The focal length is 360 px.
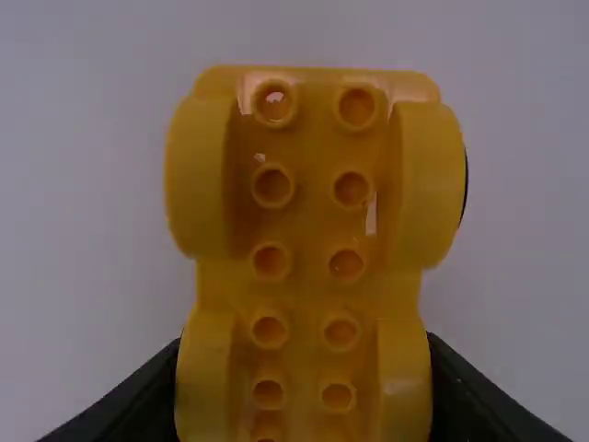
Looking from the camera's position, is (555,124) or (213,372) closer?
(213,372)

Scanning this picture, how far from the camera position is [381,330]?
7.6cm

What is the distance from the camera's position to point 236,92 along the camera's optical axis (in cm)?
7.3

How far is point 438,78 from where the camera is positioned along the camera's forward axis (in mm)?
121

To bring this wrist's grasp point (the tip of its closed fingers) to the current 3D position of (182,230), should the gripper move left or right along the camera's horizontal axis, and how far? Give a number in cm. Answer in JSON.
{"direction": "left", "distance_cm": 2.4}

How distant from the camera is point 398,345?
0.074 metres

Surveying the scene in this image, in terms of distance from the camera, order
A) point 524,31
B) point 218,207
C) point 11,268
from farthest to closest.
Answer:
point 11,268 > point 524,31 > point 218,207

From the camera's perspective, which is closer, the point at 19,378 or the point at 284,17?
the point at 284,17

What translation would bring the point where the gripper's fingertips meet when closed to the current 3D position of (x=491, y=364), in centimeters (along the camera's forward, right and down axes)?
(4.3, 7.3, 2.0)

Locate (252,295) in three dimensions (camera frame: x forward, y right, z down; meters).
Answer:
(0.079, -0.011, 0.016)

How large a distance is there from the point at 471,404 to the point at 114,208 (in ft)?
0.429

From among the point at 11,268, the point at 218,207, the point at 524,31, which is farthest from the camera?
the point at 11,268

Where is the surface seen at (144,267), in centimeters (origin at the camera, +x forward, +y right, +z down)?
(13.9, -6.1, 1.7)

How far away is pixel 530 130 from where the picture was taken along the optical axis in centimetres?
12.2

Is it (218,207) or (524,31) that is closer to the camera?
(218,207)

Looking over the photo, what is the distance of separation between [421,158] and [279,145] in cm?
2.7

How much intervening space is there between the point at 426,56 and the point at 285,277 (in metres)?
0.092

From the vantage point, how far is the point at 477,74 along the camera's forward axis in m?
0.120

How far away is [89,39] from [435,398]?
15.1 centimetres

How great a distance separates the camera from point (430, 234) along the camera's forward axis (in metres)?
0.068

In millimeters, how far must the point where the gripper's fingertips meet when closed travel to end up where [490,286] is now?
80

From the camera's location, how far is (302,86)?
0.071 m

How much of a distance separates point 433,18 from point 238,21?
0.065 metres

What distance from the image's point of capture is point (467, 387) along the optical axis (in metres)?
0.065

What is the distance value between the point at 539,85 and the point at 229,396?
5.26 inches

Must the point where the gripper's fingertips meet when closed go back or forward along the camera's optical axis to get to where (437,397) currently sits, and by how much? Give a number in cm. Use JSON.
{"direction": "back", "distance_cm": 3.2}

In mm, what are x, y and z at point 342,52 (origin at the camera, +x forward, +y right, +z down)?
(121, 14, -58)
